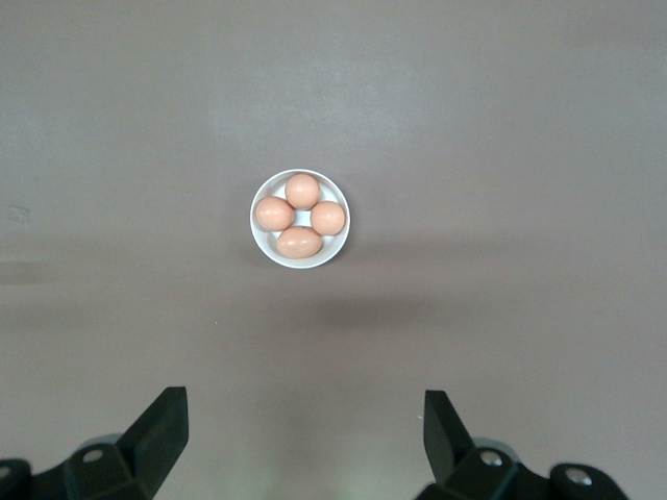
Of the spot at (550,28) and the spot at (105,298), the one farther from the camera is the spot at (105,298).
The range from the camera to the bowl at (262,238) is 49.6 cm.
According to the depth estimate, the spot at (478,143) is 49.9 cm from the camera.
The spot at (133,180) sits 52.8 cm from the camera.
